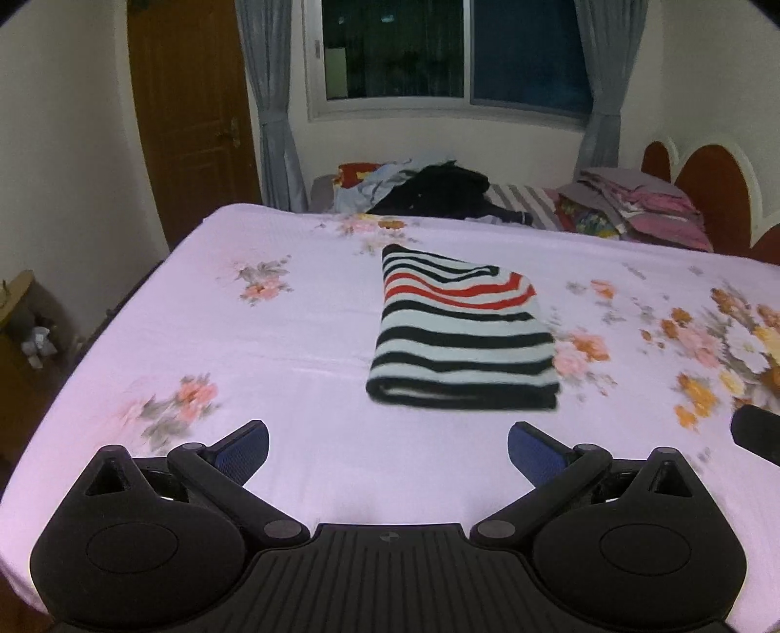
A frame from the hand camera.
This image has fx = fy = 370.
Q: Measured side to side, is the striped knitted garment larger than 0.1 m?
A: yes
Q: Give me the range from the camera to the striped knitted garment.
A: about 0.413 m
Q: dist the bed cover at (258, 319) to the striped knitted garment at (461, 339)?
A: about 0.285 m
